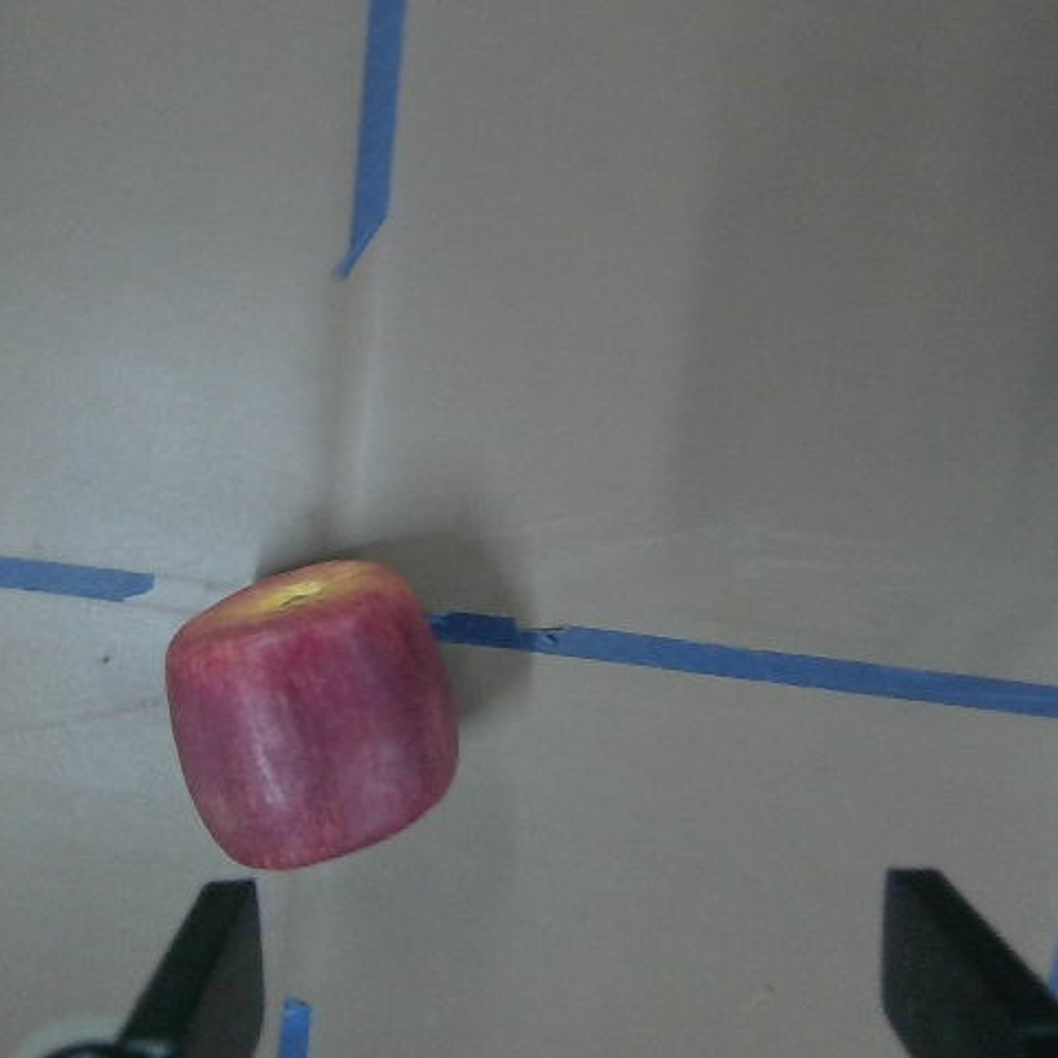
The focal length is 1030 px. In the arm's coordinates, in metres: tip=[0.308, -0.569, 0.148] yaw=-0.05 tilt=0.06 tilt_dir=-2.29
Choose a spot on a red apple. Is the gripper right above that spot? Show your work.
Red apple: at (311, 699)
Where the gripper would land: (549, 640)
Error right in the picture: about -0.058 m
Error up in the picture: about 0.002 m
Picture right, in the arm's axes = (cos(yaw), sin(yaw)) = (cos(-0.05), sin(-0.05)) = (0.999, -0.050)
Picture up, in the arm's axes = (-sin(yaw), cos(yaw)) = (0.050, 0.999)
Move = error right * picture right + error up * picture up = -0.058 * (0.999, -0.050) + 0.002 * (0.050, 0.999) = (-0.058, 0.005) m
Goal = tip + move = (0.308, -0.569) + (-0.058, 0.005) = (0.250, -0.564) m
Distance to move = sqrt((-0.058)^2 + 0.005^2) = 0.058 m
Lined up (within 0.02 m)? 0.058 >= 0.02, so no
